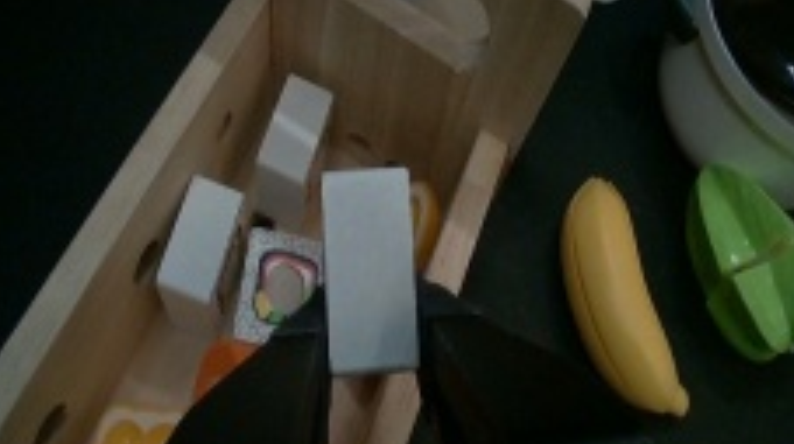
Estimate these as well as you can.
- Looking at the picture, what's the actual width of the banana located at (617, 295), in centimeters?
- about 3.2 cm
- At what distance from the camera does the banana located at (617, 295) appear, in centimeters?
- about 23.9 cm
